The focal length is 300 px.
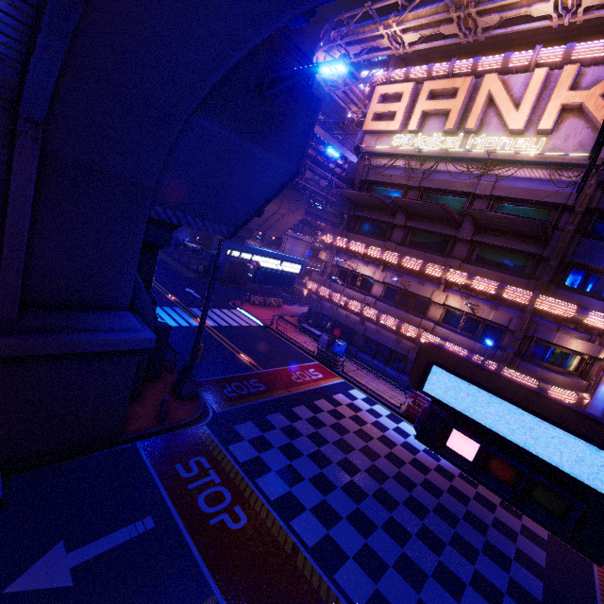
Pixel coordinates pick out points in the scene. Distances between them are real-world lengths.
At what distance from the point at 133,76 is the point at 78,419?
9.40 m

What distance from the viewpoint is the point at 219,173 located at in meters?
10.8

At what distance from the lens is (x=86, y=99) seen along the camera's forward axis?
21.6 ft

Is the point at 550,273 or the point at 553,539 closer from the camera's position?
the point at 553,539

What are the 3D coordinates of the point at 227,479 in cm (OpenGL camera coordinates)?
(-254, -609, -1034)

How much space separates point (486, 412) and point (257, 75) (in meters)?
10.8

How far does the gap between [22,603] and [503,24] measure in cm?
3651

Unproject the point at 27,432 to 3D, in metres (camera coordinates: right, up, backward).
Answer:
(-7.60, -3.62, -8.38)

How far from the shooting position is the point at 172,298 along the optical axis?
2681 cm

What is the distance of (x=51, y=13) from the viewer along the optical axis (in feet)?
15.2

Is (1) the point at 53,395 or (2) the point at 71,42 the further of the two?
(1) the point at 53,395

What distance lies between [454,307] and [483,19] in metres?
17.4

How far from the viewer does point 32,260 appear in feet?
24.5

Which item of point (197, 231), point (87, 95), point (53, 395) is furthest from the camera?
point (197, 231)

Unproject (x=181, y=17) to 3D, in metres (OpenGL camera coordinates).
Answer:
(-2.15, 5.08, -5.39)

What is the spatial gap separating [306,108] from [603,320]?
744 inches

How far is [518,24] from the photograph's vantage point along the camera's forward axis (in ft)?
69.5

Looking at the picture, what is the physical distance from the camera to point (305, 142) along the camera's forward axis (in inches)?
455

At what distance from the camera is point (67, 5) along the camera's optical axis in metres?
4.51

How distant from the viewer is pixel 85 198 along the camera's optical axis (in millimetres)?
7754

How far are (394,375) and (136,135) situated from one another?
863 inches

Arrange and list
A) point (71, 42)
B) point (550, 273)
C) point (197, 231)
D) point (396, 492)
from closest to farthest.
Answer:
point (71, 42) < point (396, 492) < point (550, 273) < point (197, 231)

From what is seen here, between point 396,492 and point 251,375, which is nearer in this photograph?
point 396,492
